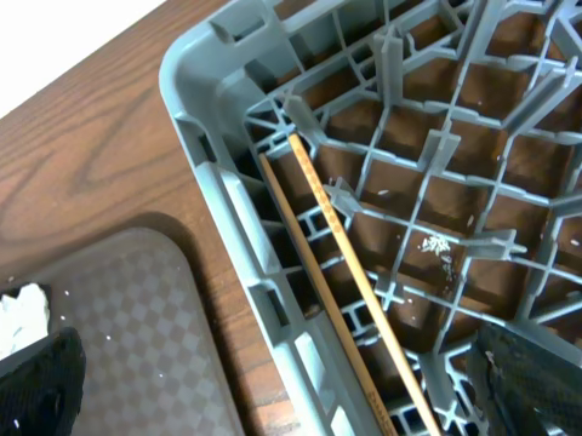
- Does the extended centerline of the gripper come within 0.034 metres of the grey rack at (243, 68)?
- No
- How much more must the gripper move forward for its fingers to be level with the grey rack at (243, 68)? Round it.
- 18 centimetres
